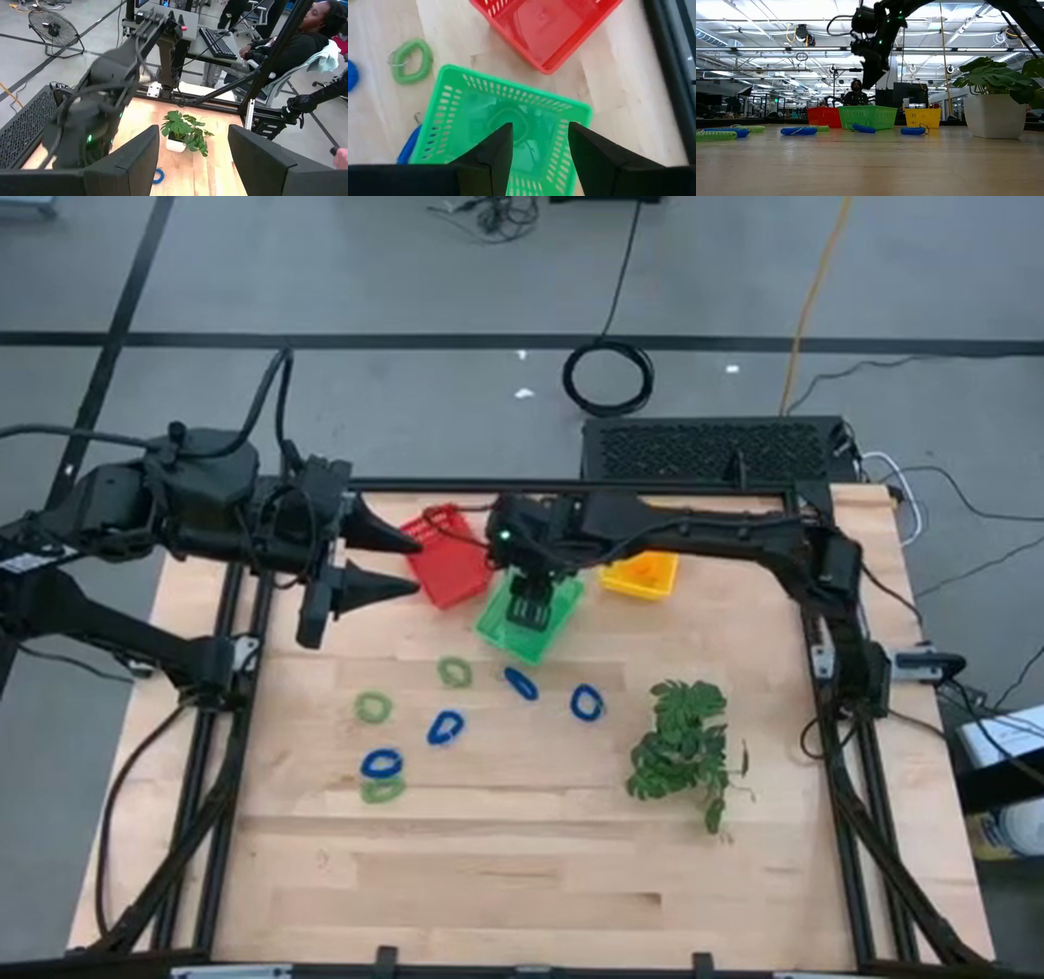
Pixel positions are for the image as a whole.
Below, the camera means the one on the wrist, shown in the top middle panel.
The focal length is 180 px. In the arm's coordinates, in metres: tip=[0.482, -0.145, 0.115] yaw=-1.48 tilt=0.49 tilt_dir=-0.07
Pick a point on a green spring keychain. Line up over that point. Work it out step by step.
Green spring keychain: pixel (427, 57)
Going straight down, the gripper lands at: (523, 124)
Error right in the picture ~ -0.119 m
Error up in the picture ~ 0.080 m
Picture right, in the arm's axes = (cos(yaw), sin(yaw)) = (cos(-1.48), sin(-1.48)) = (0.091, -0.996)
Picture up, in the arm's axes = (-sin(yaw), cos(yaw)) = (0.996, 0.091)
Move = error right * picture right + error up * picture up = -0.119 * (0.091, -0.996) + 0.080 * (0.996, 0.091) = (0.069, 0.126) m
New position = tip + move = (0.482, -0.145) + (0.069, 0.126) = (0.551, -0.019) m
Length of the move = sqrt(0.069**2 + 0.126**2) = 0.144 m
Already lined up (within 0.02 m)? 0.144 >= 0.02, so no
